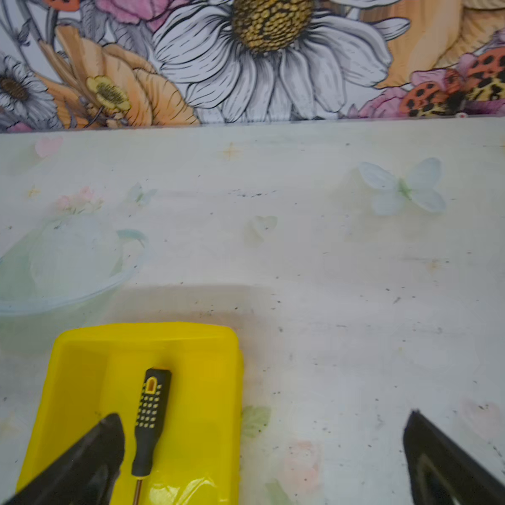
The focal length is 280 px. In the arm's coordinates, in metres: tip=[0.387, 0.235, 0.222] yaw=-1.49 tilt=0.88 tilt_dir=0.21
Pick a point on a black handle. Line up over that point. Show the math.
Black handle: pixel (151, 414)
Going straight down, the gripper lands at: (291, 401)
Gap right in the picture ≈ -0.136 m
Gap up in the picture ≈ -0.009 m
Picture right, in the arm's axes = (cos(yaw), sin(yaw)) = (cos(-1.49), sin(-1.49)) = (0.081, -0.997)
Picture up, in the arm's axes = (-sin(yaw), cos(yaw)) = (0.997, 0.081)
Move = gap right × picture right + gap up × picture up = -0.136 × (0.081, -0.997) + (-0.009) × (0.997, 0.081) = (-0.020, 0.135) m
Goal = tip + move = (0.387, 0.235) + (-0.020, 0.135) = (0.367, 0.370) m
Length of the move = √((-0.020)² + 0.135²) = 0.136 m
Lined up before the move (within 0.02 m)? 0.136 ≥ 0.02, so no
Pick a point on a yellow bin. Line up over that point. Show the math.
Yellow bin: pixel (103, 358)
Going straight down, the gripper lands at: (291, 401)
Gap right in the picture ≈ -0.206 m
Gap up in the picture ≈ 0.042 m
Picture right, in the arm's axes = (cos(yaw), sin(yaw)) = (cos(-1.49), sin(-1.49)) = (0.081, -0.997)
Picture up, in the arm's axes = (-sin(yaw), cos(yaw)) = (0.997, 0.081)
Move = gap right × picture right + gap up × picture up = -0.206 × (0.081, -0.997) + 0.042 × (0.997, 0.081) = (0.025, 0.209) m
Goal = tip + move = (0.387, 0.235) + (0.025, 0.209) = (0.412, 0.444) m
Length of the move = √(0.025² + 0.209²) = 0.210 m
Lined up before the move (within 0.02 m)? 0.210 ≥ 0.02, so no
